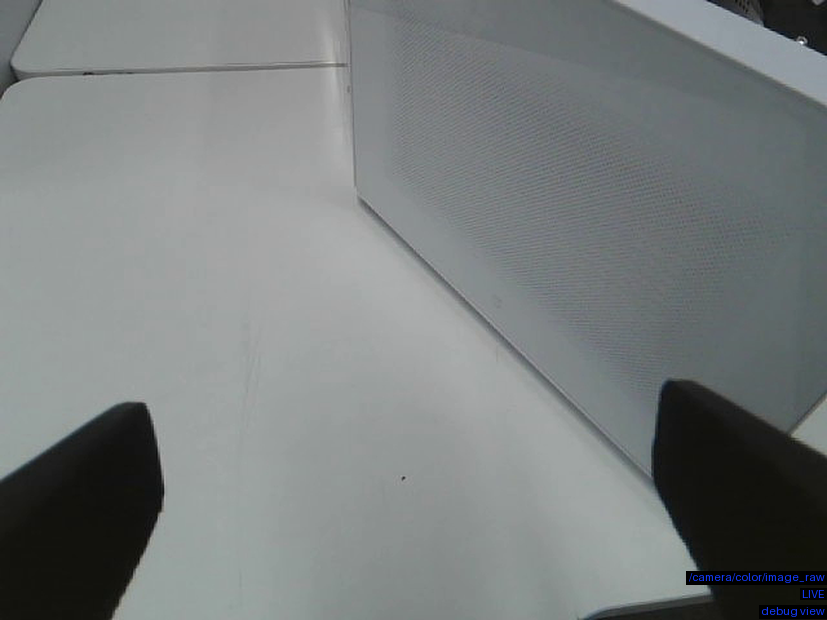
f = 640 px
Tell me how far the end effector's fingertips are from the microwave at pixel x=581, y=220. 243 mm
